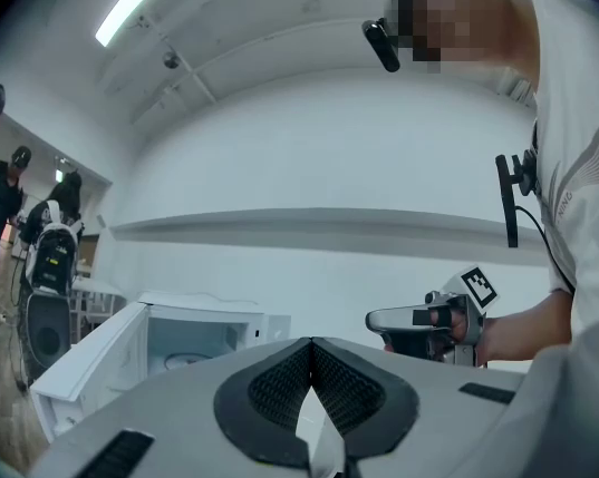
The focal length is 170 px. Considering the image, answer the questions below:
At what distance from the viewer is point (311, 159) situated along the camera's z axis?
86.1 cm

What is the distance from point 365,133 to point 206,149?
1.213 metres

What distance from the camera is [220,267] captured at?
1011 mm

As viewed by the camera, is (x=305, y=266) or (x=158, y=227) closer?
(x=305, y=266)

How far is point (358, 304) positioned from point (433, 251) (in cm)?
45.4

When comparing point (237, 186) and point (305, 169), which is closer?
point (305, 169)

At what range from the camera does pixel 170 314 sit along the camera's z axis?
1.100 ft

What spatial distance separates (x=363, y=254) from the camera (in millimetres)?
778

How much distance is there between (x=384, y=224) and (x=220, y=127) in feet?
5.171

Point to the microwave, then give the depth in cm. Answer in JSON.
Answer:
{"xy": [193, 339], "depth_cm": 51.6}

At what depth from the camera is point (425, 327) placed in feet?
0.506

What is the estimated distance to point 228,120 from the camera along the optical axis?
133.6 centimetres

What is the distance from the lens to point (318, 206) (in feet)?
2.463

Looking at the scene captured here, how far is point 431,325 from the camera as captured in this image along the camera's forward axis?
153 mm

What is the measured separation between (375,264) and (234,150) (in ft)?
3.819

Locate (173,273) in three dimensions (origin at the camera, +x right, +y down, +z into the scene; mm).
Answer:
(-998, 251, 1149)

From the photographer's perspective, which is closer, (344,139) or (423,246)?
(423,246)

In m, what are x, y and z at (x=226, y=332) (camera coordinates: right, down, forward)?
(-0.287, 0.357, 0.569)
